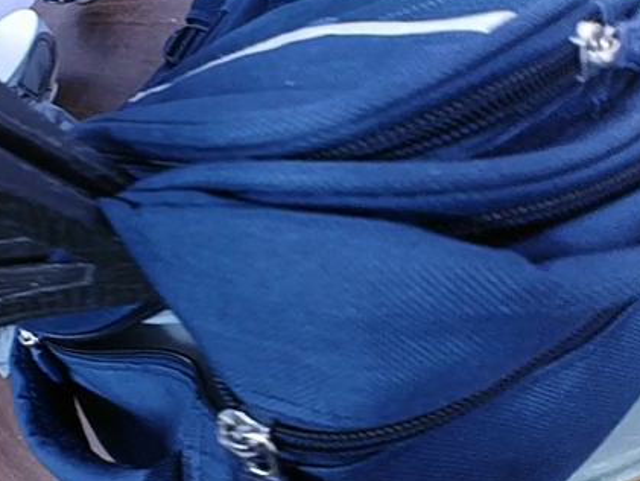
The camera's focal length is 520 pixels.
[INFO] nearest to cam (the spot at (210, 210)|the spot at (123, 399)): spot at (210, 210)
[INFO] camera range to the spot at (219, 219) (mm): 77
[INFO] viewer distance to the spot at (324, 143) (mm): 80
